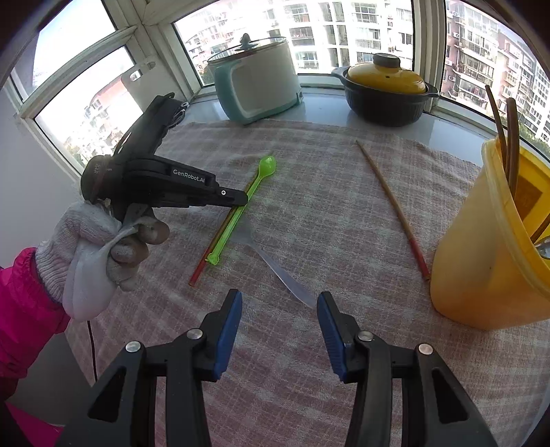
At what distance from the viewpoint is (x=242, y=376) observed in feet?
0.560

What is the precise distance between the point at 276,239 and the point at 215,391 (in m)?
0.178

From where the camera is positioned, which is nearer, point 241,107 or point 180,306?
point 180,306

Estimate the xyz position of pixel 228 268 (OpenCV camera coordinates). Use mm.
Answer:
(-54, 32, 230)

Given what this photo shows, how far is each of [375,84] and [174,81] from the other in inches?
23.50

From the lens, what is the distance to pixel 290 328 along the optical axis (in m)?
0.185

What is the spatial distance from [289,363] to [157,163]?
20.4 centimetres

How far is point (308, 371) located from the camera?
162mm

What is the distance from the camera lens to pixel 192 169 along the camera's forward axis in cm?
16.6

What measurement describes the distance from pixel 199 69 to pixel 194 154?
1.353ft

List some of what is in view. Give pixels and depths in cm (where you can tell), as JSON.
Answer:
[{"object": "clear plastic spoon", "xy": [275, 264]}, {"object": "yellow holder cup", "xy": [488, 247]}, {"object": "white-and-teal cooker", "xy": [257, 82], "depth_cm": 29.7}, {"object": "pink sleeve", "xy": [24, 309]}, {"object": "yellow lid", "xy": [385, 86], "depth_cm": 22.5}]

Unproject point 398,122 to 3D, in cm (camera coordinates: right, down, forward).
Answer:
(20.8, -19.9, 27.7)

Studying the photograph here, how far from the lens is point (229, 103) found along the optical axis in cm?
30.0

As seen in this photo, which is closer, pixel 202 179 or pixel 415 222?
pixel 202 179

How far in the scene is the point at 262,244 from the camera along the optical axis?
0.768 ft

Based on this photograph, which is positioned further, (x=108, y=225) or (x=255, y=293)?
(x=255, y=293)

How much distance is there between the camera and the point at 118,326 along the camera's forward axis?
8.80 inches

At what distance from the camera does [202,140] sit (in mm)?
382
